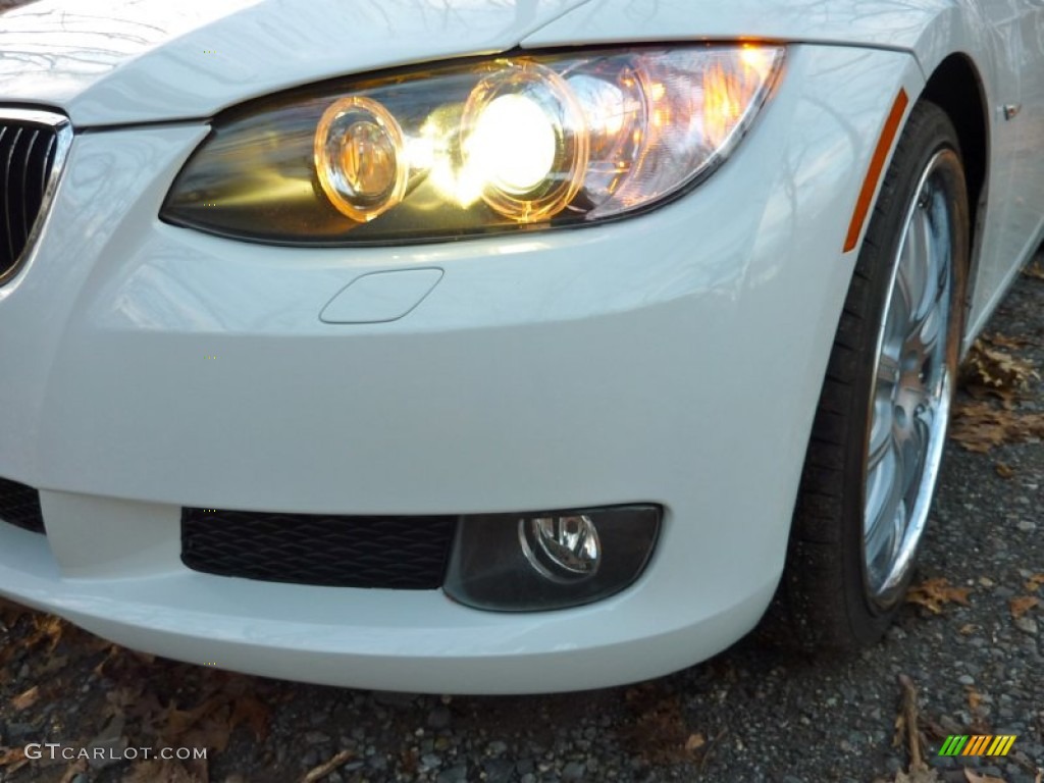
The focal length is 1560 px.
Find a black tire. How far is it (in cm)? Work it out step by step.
Pixel: (848, 394)
Endpoints: (815, 644), (936, 105)
Span in pixels = sqrt((936 - 815)^2 + (644 - 105)^2) = 552 px
Real span ≈ 56.8 cm
Depth = focal length * real span / span in pixels = 1560 * 56.8 / 552 = 160.5 cm
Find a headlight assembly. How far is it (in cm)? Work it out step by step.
Pixel: (474, 144)
Endpoints: (169, 194), (767, 94)
Span in pixels = sqrt((767 - 169)^2 + (194 - 94)^2) = 606 px
Real span ≈ 56.4 cm
Depth = focal length * real span / span in pixels = 1560 * 56.4 / 606 = 145.2 cm
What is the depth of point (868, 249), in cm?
156.0
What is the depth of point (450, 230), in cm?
144.4
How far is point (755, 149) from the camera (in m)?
1.43
